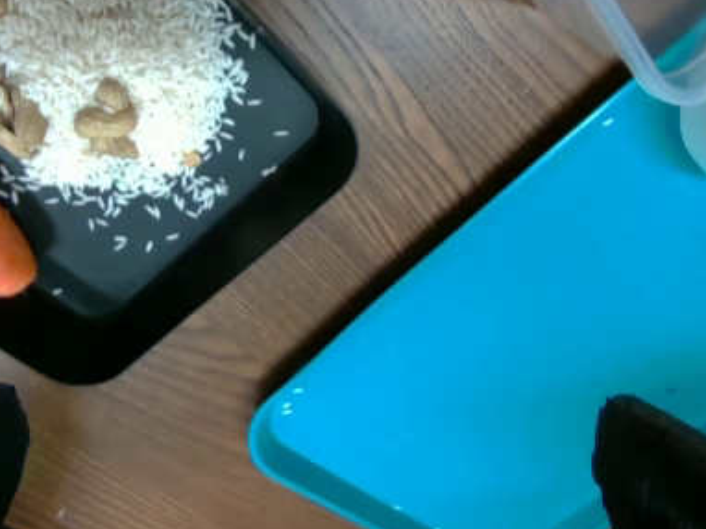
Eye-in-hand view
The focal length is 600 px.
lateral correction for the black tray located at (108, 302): left
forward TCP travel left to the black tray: 191 millimeters
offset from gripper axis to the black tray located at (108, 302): left 109 millimeters / down 113 millimeters
